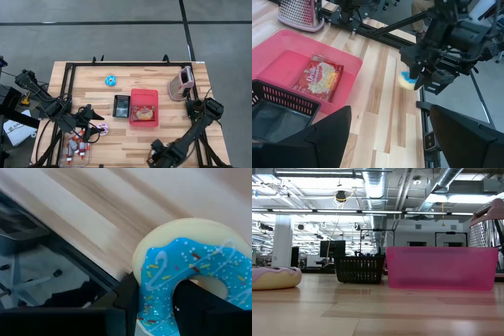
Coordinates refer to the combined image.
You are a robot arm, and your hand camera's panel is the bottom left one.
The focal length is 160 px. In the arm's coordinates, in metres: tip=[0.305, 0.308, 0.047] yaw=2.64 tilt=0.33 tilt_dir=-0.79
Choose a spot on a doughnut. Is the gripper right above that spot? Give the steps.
Doughnut: at (196, 278)
Spot straight below the gripper: (154, 277)
Offset right in the image ≈ 0.026 m
Offset up in the image ≈ 0.010 m
Image right, in the arm's axes = (cos(yaw), sin(yaw)) = (cos(2.64), sin(2.64)) = (-0.877, 0.481)
Image up, in the arm's axes = (-sin(yaw), cos(yaw)) = (-0.481, -0.877)
Move = offset right · image right + offset up · image up = 0.026 · (-0.877, 0.481) + 0.010 · (-0.481, -0.877) = (-0.028, 0.004) m
New position = tip + move = (0.305, 0.308) + (-0.028, 0.004) = (0.277, 0.312) m
Distance to move = √((-0.028)² + 0.004²) = 0.028 m
Lined up (within 0.02 m)? 0.028 ≥ 0.02, so no
